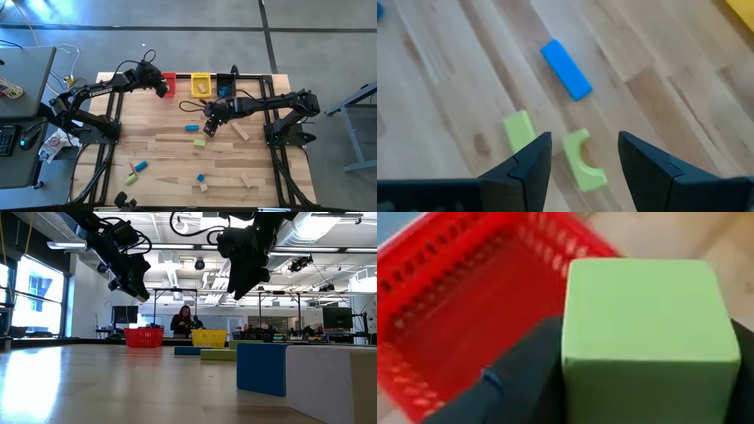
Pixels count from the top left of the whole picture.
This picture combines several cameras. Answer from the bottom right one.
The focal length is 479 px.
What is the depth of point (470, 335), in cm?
26.0
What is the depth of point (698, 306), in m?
0.090
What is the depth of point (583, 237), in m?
0.230
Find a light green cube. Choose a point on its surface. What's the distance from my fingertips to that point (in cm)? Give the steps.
Where the fingertips would meet: at (637, 340), depth ≈ 11.0 cm
Light green cube: at (650, 355), depth ≈ 8.0 cm
Ahead = object depth − fingertip depth = 8.0 − 11.0 = -3.0 cm
Right of the fingertips ≈ -0.1 cm
Down from the fingertips ≈ -0.3 cm
Straight-line distance = √(ahead² + right² + down²) = √((-3.0)² + (-0.1)² + (-0.3)²) = 3.0 cm
